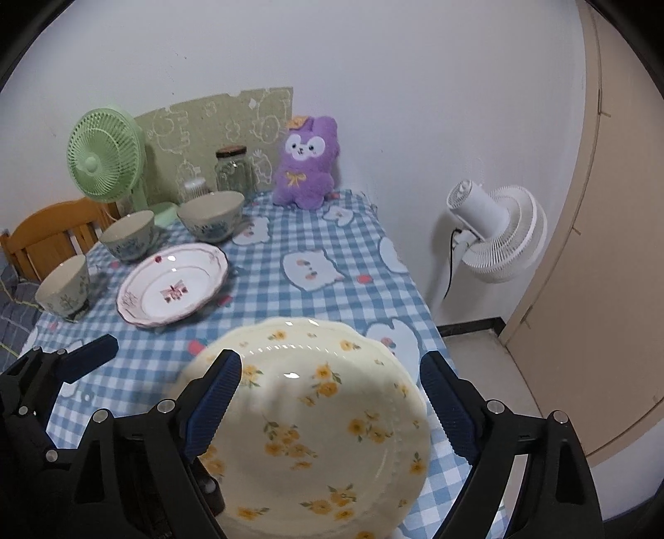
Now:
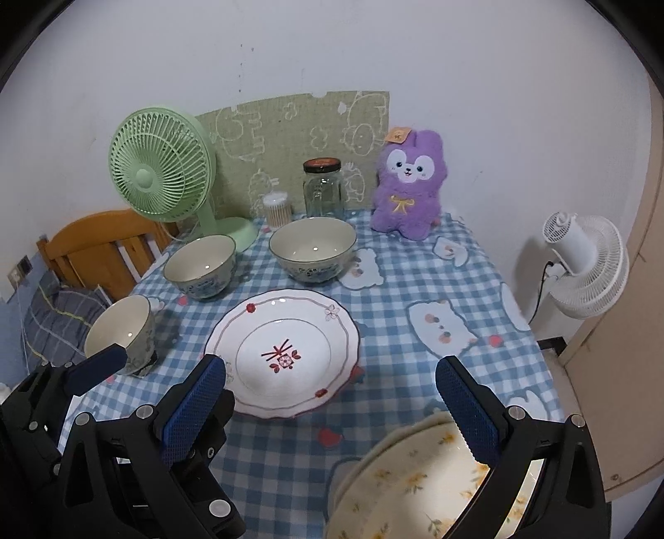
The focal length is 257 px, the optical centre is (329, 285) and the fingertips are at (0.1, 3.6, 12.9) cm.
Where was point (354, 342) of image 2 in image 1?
[223, 272]
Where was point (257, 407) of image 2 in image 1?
[145, 318]
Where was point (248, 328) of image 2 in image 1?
[154, 275]
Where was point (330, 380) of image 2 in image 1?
[200, 300]
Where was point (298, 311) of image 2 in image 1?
[192, 259]
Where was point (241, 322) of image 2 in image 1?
[150, 270]
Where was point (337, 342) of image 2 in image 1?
[214, 276]
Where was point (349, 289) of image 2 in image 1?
[238, 245]
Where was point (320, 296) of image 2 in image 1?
[208, 246]
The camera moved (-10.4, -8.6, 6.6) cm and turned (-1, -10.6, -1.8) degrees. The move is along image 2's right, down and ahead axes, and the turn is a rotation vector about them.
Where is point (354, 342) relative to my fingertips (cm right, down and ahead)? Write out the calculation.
Same point in image 1: (223, 272)
Lens distortion: too large to triangulate
Depth by eye ≈ 26.7 cm
Right of the camera ≈ 2.6 cm
Down from the camera ≈ 6.1 cm
From the fingertips = (right, down, depth) - fingertips = (2.6, 6.1, 26.7) - (0.1, 3.6, 12.9) = (2.5, 2.5, 13.8) cm
Is that point where the fingertips would close? no
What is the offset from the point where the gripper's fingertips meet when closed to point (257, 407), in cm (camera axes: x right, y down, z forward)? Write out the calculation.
Same point in image 1: (145, 318)
Lens distortion: too large to triangulate
Depth by eye ≈ 21.8 cm
Right of the camera ≈ -6.9 cm
Down from the camera ≈ 11.7 cm
From the fingertips = (right, down, depth) - fingertips = (-6.9, 11.7, 21.8) - (0.1, 3.6, 12.9) = (-7.0, 8.1, 8.9) cm
Is that point where the fingertips would close? no
